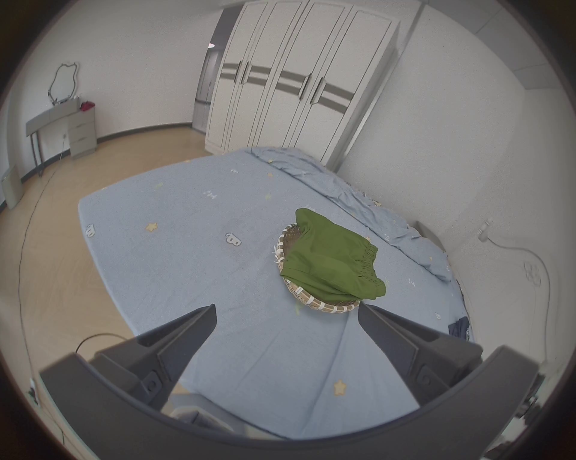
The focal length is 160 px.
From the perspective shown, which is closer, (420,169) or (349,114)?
(349,114)

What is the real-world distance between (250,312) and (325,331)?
0.18 metres

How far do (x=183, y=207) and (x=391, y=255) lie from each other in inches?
36.12

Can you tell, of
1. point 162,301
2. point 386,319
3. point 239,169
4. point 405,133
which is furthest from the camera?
point 405,133

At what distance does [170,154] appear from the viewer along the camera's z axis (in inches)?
64.33

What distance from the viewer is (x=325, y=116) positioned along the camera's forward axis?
3.529ft

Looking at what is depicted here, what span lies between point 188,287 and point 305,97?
150.4cm

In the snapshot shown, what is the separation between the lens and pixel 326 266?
1.016 feet

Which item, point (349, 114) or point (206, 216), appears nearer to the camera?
point (206, 216)

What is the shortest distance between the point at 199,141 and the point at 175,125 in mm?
932

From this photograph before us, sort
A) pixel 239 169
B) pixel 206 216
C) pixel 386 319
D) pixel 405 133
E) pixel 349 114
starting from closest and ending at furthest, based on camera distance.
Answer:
pixel 386 319
pixel 206 216
pixel 239 169
pixel 349 114
pixel 405 133

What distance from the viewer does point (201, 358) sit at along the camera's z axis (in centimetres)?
20.2

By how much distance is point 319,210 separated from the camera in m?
0.73

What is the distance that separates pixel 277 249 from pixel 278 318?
15.8 centimetres

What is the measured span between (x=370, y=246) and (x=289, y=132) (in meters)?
1.30

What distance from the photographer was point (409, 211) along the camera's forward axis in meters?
1.52

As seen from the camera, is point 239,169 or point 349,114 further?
point 349,114

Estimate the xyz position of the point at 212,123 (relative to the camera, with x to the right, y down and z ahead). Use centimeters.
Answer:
(-92.2, -133.0, 157.9)

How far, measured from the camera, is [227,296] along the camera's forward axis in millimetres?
309

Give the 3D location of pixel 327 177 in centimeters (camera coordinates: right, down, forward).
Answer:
(25.0, -32.5, 91.2)

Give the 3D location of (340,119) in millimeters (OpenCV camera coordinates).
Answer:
(430, -883, 1043)

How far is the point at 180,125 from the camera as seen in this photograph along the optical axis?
7.734 feet

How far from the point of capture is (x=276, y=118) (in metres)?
1.26
